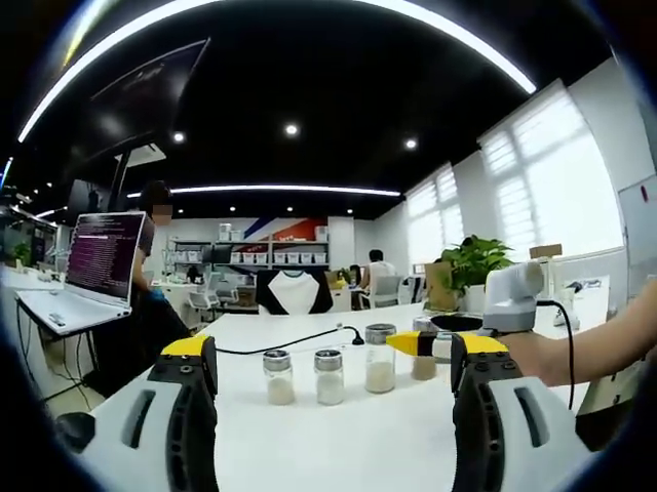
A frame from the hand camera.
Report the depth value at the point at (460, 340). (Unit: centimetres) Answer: The camera is separated from the point at (460, 340) by 10 cm.
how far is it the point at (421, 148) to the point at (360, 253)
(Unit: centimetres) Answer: Going straight from the point at (421, 148) to the point at (360, 253) covers 334 cm.
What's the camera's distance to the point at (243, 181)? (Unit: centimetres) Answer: The range from the camera to the point at (243, 181) is 389 cm.
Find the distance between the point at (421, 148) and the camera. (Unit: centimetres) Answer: Relative to the camera, the point at (421, 148) sits at a depth of 305 cm.
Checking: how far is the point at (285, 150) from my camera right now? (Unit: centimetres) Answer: Along the camera's viewing axis, the point at (285, 150) is 309 cm out.
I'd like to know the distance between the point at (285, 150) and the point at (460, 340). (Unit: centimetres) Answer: In the real scene, the point at (285, 150) and the point at (460, 340) are separated by 346 cm, point to point.
